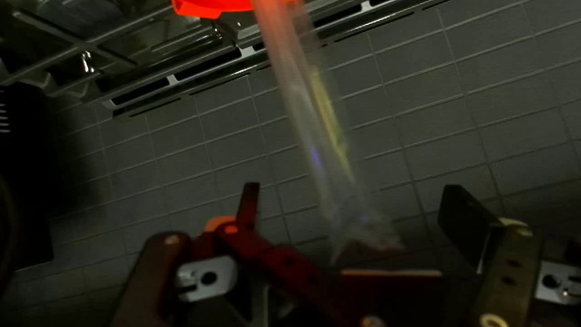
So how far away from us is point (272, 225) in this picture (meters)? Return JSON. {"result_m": 0.514}
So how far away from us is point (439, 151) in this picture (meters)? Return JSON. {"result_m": 0.462}
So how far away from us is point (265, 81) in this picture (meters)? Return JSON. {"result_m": 0.523}
